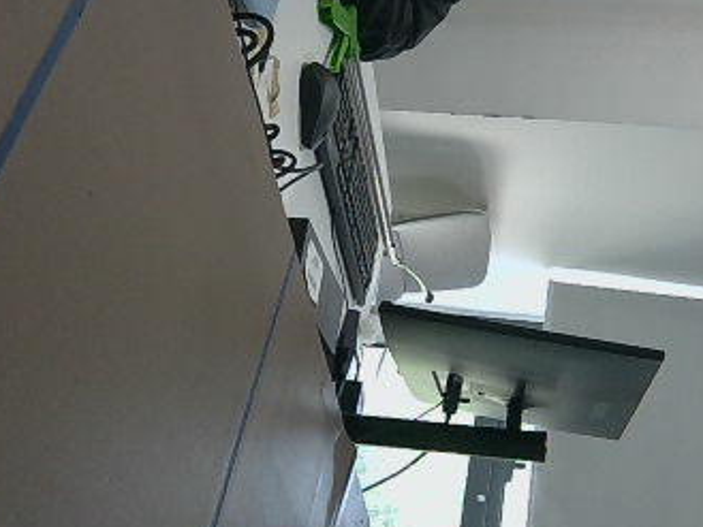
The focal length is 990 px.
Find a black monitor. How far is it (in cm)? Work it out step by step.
Pixel: (554, 380)
Opposite edges: (392, 353), (640, 399)
Size in the image = √((640 - 392)² + (399 - 353)²) = 252 px
Physical size ≈ 31.4 cm
Depth = focal length × physical size / size in the image = 990 × 31.4 / 252 = 123.4 cm
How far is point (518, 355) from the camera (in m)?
1.144
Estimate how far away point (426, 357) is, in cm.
123.9
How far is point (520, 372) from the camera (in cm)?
120.5
